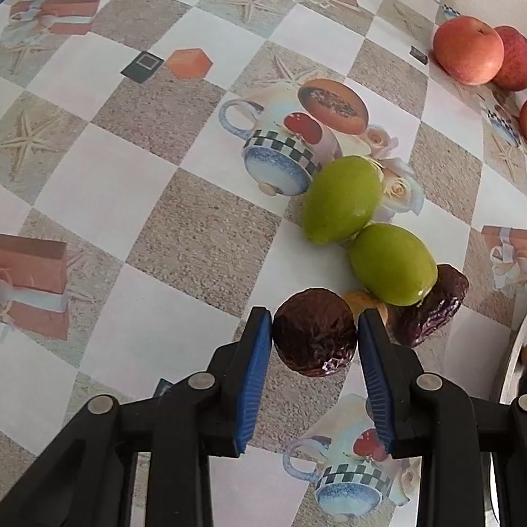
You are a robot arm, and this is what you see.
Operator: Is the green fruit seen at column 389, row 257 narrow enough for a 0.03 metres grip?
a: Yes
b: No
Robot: b: No
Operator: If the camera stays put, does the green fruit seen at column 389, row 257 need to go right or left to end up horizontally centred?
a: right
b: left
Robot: b: left
